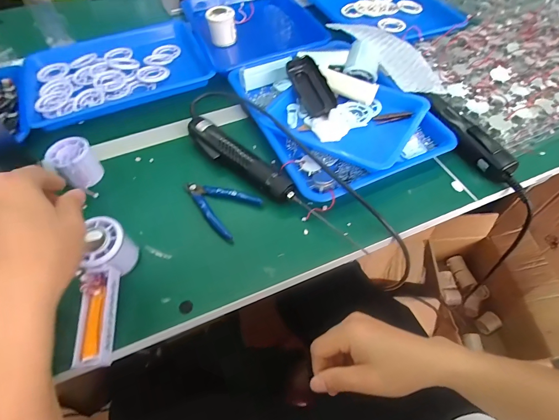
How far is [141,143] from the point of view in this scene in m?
0.52

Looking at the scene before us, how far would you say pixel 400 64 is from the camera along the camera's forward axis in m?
0.50

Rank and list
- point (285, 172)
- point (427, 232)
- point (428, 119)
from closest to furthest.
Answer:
point (285, 172), point (428, 119), point (427, 232)

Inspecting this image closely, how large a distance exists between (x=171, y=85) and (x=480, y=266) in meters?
1.09

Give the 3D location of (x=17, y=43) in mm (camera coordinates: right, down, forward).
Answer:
(-649, -412, 793)

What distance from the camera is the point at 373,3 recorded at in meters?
0.75

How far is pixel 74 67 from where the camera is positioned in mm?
645

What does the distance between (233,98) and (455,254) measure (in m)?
0.98

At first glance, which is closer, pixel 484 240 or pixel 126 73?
pixel 126 73

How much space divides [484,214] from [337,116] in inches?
30.45

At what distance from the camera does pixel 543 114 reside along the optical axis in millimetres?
487

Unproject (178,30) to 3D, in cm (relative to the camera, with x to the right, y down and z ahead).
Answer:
(-22.3, -39.4, 70.5)

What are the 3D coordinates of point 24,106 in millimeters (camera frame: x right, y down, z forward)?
(-443, -179, 556)

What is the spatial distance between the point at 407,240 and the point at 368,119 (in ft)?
1.17

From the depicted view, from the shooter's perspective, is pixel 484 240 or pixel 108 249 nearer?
pixel 108 249

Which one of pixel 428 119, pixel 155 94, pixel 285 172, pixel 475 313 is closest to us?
pixel 285 172

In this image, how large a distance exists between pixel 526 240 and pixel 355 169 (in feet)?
2.73

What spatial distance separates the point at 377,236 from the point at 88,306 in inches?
13.43

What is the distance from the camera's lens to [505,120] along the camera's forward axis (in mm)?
490

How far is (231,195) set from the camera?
44.5cm

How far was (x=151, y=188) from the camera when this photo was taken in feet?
1.55

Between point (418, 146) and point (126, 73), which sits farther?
point (126, 73)

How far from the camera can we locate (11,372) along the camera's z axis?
0.621ft
